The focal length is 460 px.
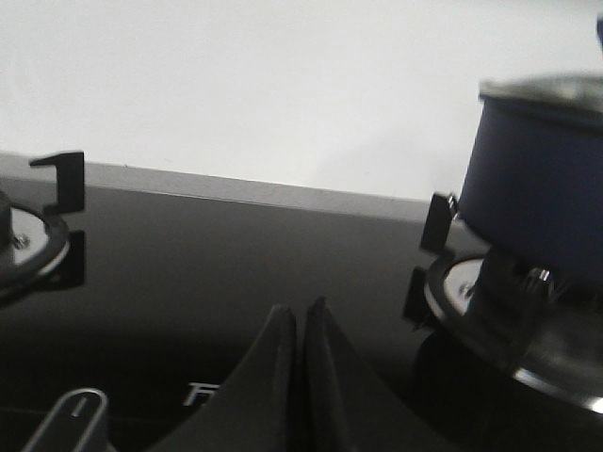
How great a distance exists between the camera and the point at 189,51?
1.659ft

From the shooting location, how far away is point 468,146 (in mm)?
556

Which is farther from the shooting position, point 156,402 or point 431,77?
point 431,77

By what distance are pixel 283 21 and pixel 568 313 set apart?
0.39 metres

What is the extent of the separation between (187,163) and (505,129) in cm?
37.7

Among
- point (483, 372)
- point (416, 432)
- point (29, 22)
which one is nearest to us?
point (416, 432)

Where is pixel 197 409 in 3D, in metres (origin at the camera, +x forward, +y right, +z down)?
(0.217, -0.048, 0.093)

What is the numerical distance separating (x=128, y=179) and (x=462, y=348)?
0.38 metres

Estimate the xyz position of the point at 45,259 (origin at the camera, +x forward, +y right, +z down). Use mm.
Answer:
(301, -164, 33)

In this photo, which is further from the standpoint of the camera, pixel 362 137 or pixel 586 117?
pixel 362 137

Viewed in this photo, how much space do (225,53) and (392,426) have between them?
0.49 meters

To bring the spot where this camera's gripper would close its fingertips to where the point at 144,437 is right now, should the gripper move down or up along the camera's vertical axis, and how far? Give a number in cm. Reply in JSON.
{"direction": "down", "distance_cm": 6.4}

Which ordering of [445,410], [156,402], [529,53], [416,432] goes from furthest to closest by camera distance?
[529,53] → [445,410] → [156,402] → [416,432]

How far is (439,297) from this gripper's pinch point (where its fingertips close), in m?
0.23

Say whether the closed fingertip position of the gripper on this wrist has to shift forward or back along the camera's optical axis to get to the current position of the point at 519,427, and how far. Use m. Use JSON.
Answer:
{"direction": "forward", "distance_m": 0.117}

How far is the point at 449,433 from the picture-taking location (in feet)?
0.73

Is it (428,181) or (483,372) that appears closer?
(483,372)

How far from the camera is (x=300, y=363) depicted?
0.545 ft

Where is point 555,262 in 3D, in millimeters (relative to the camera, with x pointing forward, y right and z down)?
(247, 134, 29)

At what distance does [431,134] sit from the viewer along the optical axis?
0.55 meters

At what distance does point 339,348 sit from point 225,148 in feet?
1.55

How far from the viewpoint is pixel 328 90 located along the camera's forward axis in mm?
527

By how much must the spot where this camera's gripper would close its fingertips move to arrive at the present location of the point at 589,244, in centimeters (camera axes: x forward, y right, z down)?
(11.9, 14.5, -1.4)

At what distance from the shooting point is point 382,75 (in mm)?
524

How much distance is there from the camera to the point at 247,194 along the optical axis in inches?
19.99

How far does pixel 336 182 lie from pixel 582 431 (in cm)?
37.2

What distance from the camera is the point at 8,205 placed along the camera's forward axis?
307 millimetres
